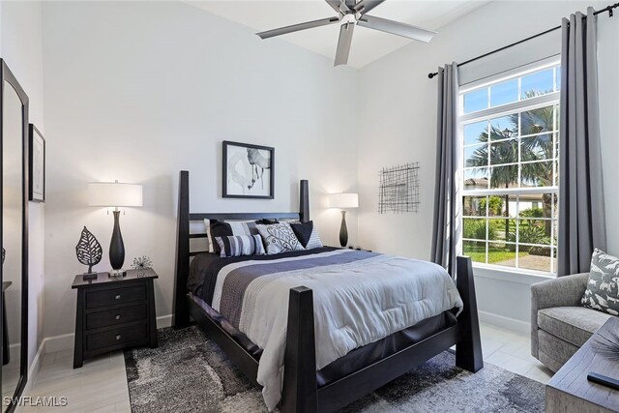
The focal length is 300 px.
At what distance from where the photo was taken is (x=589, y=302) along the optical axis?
2.21 m

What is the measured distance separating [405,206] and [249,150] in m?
2.25

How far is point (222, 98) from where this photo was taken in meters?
3.63

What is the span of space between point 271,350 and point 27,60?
2675 millimetres

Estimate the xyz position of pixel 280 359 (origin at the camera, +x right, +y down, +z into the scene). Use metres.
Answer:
(-0.15, 0.76, 1.50)

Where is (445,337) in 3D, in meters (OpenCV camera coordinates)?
(0.98, 0.94, 2.16)

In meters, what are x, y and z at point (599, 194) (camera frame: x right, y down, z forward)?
(2.35, -0.09, 2.44)

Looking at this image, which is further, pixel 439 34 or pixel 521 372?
pixel 439 34

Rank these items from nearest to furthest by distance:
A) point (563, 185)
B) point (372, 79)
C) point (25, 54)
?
point (25, 54)
point (563, 185)
point (372, 79)

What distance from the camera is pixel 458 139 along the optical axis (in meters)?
3.63

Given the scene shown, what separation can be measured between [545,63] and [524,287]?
2.19 metres

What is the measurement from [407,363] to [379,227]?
2764 millimetres

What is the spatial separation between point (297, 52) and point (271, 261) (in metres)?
3.15

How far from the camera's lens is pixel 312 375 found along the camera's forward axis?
4.68ft

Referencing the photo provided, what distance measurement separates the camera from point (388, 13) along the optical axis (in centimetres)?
347

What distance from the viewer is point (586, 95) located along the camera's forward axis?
2518mm

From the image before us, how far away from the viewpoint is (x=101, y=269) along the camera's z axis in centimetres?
288

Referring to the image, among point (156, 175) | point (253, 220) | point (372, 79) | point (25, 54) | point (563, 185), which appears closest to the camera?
point (25, 54)

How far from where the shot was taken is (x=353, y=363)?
5.46 ft

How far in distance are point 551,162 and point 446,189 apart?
0.98m

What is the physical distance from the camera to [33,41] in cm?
238

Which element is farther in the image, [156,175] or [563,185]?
[156,175]

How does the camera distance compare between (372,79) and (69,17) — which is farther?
(372,79)
